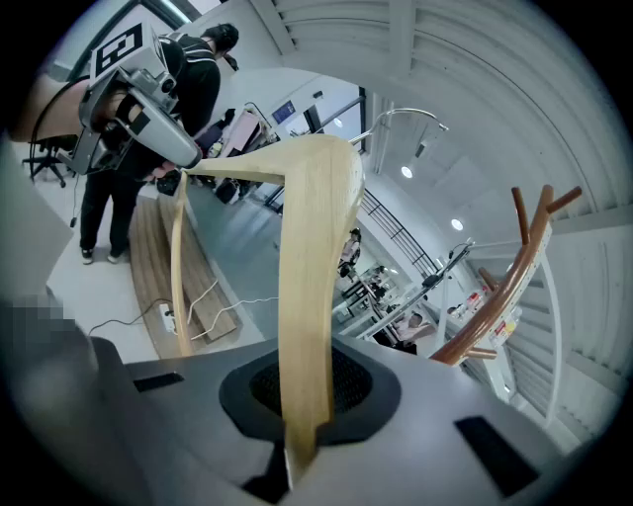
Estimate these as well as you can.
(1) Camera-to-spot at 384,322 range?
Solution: about 0.958 m
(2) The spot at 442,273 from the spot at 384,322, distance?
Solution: about 0.552 m
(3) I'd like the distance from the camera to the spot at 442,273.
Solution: about 0.878 m
